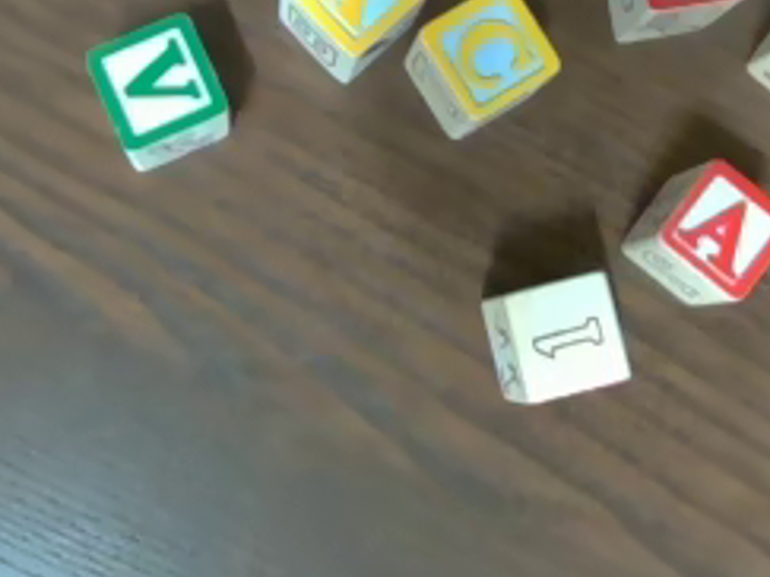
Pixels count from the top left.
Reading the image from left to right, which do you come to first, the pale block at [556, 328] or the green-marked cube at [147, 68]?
The green-marked cube.
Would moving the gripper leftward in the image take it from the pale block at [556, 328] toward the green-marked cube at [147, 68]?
Yes.
